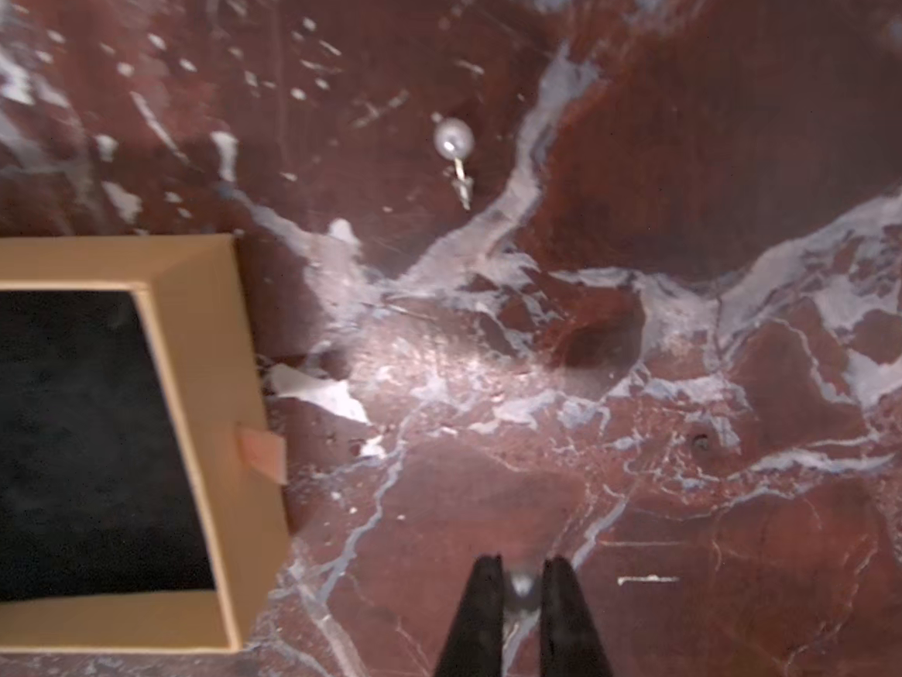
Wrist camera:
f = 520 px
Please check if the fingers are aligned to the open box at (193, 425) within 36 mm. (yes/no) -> no
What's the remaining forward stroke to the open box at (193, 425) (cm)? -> about 2.0 cm
